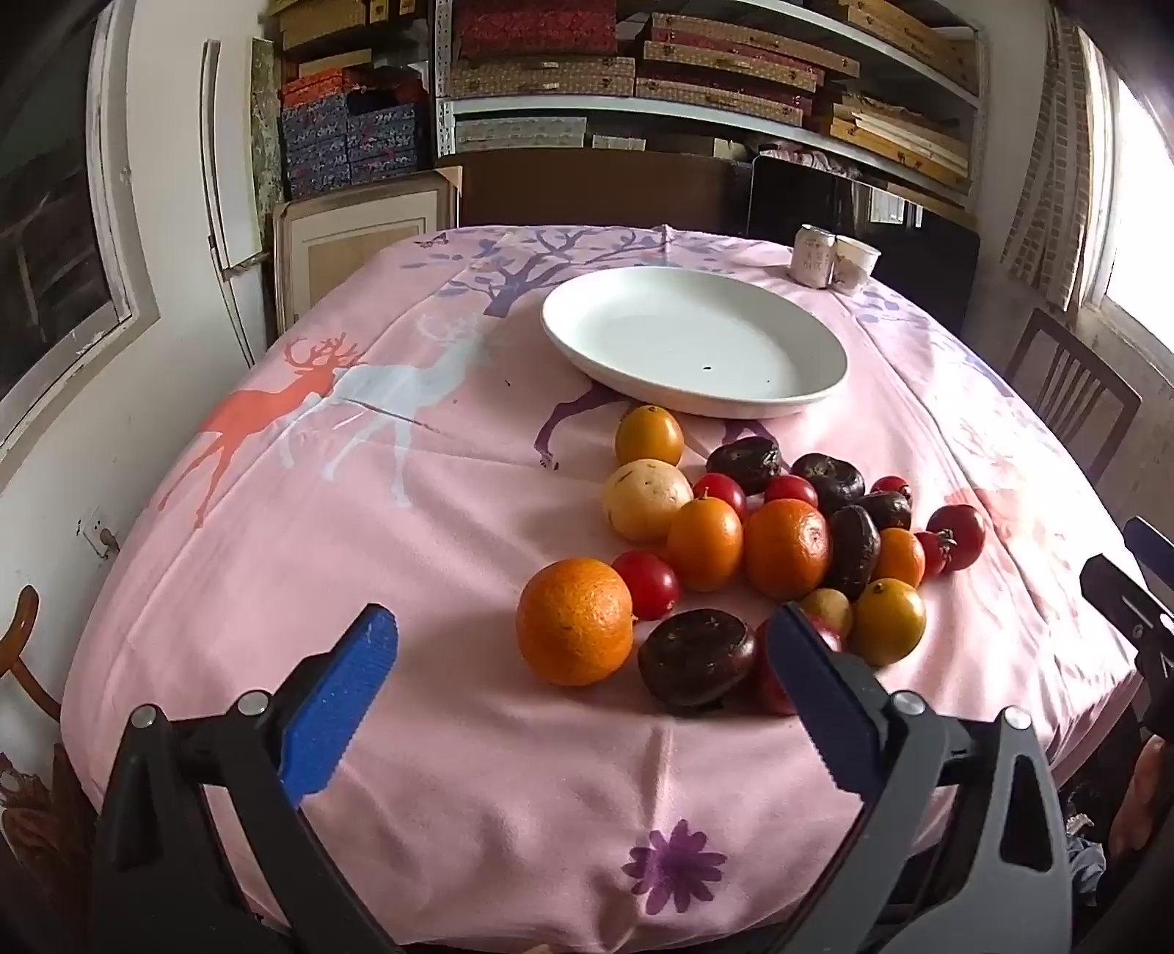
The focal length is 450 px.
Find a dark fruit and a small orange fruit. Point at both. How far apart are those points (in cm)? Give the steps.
Dark fruit: at (752, 461), depth ≈ 22.7 cm
Small orange fruit: at (572, 621), depth ≈ 14.0 cm
Gap in the image plane ≈ 10.9 cm
Depth gap = 22.7 - 14.0 = 8.7 cm
Total distance = sqrt(gap in the image plane^2 + depth gap^2) = sqrt(10.9^2 + 8.7^2) = 13.9 cm
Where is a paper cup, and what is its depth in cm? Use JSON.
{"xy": [853, 263], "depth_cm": 52.1}
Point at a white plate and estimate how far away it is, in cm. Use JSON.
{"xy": [695, 343], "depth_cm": 36.7}
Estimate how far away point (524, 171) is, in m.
1.095
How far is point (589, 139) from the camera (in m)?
1.090
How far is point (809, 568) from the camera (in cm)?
17.3
